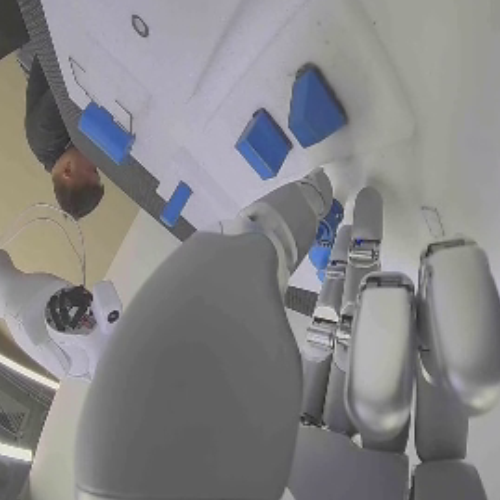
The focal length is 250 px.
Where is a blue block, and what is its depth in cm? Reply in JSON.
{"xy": [263, 142], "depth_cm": 10.7}
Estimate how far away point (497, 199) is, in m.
0.079
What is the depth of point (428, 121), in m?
0.075
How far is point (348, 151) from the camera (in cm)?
10.0
